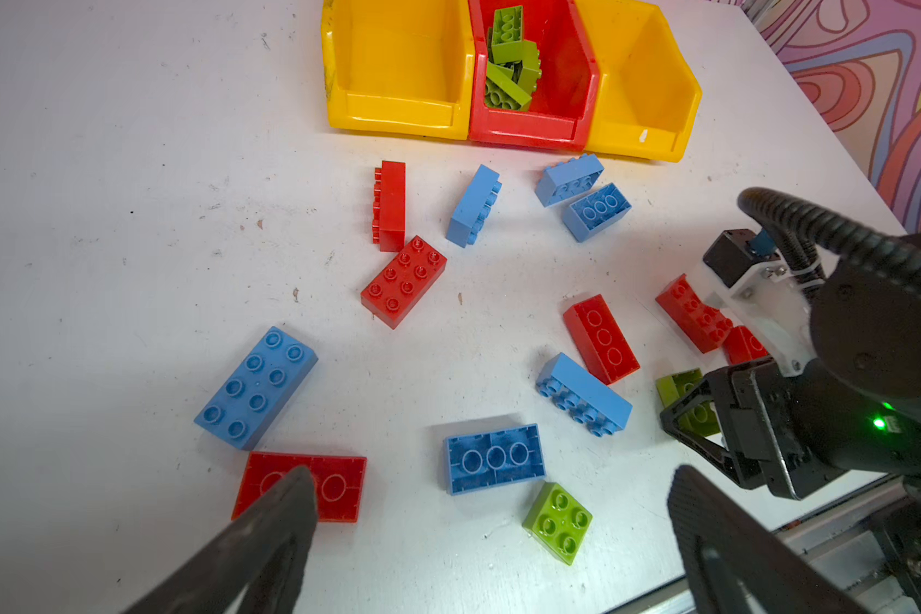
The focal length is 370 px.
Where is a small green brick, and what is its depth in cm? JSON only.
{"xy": [558, 522], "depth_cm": 23.4}
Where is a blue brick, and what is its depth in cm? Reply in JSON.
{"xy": [582, 394], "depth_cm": 26.2}
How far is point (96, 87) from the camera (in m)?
0.298
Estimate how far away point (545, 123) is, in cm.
35.5
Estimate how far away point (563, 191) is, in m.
0.365
